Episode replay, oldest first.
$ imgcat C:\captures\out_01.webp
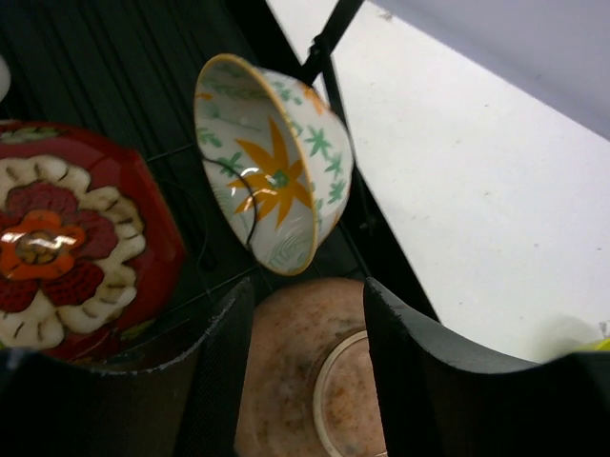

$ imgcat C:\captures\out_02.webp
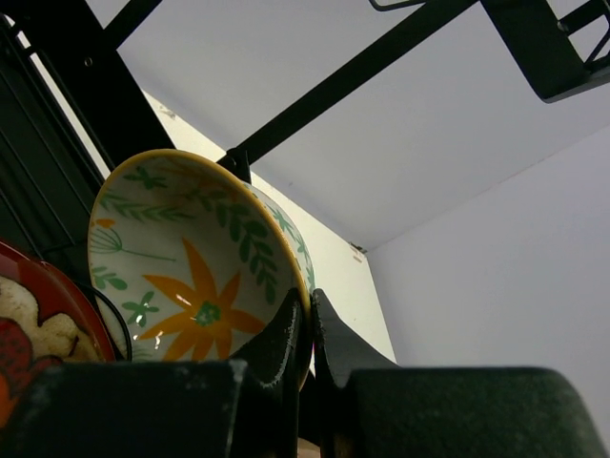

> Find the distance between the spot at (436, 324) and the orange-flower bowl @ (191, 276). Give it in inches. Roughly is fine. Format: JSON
{"result_in": 22}
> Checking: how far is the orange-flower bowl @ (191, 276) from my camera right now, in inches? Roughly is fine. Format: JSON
{"result_in": 8}
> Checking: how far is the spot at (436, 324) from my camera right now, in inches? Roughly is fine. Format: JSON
{"result_in": 26}
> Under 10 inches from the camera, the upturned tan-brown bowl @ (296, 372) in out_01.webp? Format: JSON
{"result": true}
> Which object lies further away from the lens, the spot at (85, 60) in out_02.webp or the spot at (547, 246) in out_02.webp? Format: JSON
{"result": "spot at (547, 246) in out_02.webp"}
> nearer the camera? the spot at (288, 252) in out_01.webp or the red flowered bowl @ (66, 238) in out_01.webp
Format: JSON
{"result": "red flowered bowl @ (66, 238) in out_01.webp"}
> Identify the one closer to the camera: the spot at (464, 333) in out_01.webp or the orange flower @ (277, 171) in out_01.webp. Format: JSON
{"result": "orange flower @ (277, 171) in out_01.webp"}
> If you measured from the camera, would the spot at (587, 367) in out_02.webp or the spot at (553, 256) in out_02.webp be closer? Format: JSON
{"result": "spot at (587, 367) in out_02.webp"}
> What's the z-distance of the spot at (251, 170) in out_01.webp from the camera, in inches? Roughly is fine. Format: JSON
{"result_in": 9}
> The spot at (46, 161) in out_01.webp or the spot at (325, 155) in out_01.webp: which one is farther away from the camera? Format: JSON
{"result": "spot at (325, 155) in out_01.webp"}
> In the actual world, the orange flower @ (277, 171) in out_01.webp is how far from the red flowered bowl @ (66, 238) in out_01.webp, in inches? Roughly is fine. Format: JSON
{"result_in": 5}
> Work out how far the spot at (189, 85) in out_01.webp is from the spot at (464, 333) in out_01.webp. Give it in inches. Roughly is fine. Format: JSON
{"result_in": 13}
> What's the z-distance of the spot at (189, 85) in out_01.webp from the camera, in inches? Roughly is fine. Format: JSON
{"result_in": 11}
